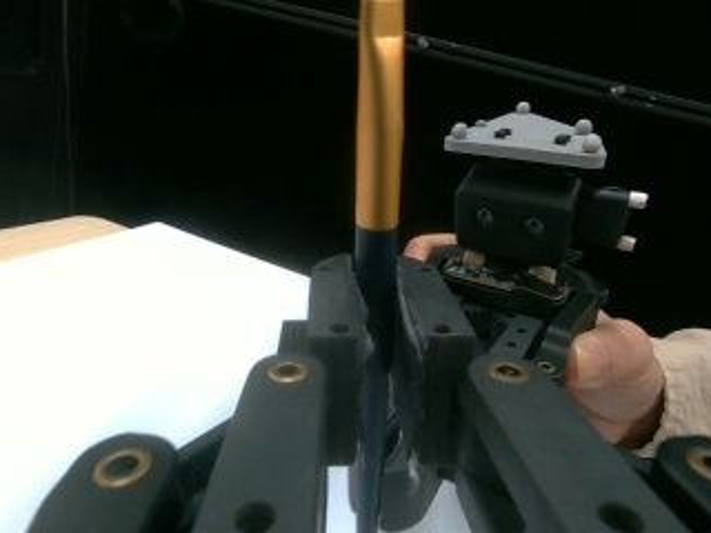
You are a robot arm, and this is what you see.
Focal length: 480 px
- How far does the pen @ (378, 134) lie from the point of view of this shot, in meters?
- 0.086 m from the camera.
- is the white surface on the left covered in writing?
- no, it looks blank
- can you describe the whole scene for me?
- a black gripper in the foreground is pinching a slim upright stick that's gold on top and dark below. on the right, a hand with a light sleeve holds another black device topped with a grey plate with small balls on it. there's a bright white surface on the left, and the background is mostly black.
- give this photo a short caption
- gripper holding a slim upright stick
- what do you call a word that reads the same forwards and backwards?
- a palindrome
